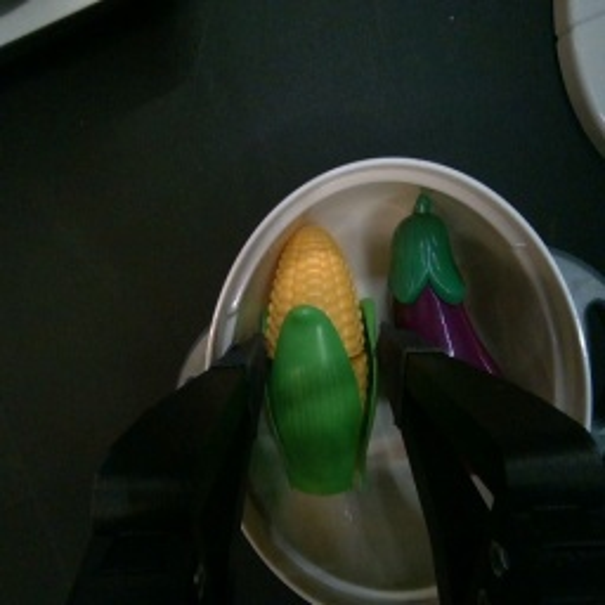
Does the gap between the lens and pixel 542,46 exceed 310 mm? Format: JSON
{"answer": false}
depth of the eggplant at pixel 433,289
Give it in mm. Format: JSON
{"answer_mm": 128}
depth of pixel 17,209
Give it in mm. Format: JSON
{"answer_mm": 165}
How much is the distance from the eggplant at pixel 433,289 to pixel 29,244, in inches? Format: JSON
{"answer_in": 6.9}
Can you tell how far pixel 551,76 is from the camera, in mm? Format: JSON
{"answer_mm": 159}
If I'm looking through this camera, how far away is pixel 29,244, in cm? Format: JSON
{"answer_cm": 16.7}
